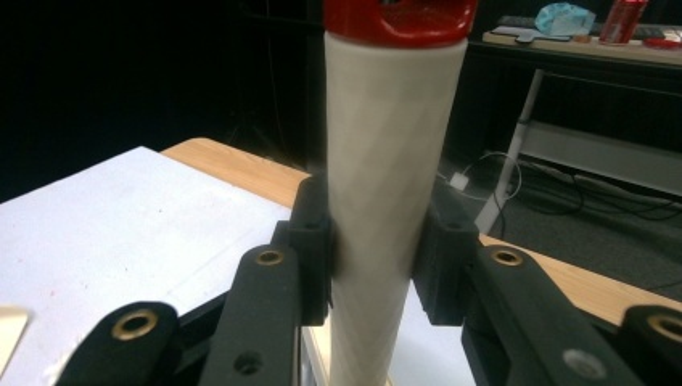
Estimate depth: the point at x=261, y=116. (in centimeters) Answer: 144.7 centimeters
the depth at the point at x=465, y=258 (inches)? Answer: 3.0 inches
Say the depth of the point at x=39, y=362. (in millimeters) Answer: 245 millimeters
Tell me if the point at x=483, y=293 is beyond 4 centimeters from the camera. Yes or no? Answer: yes
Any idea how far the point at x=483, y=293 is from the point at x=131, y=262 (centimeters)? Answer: 34.5 centimeters
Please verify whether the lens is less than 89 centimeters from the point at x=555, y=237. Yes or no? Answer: no
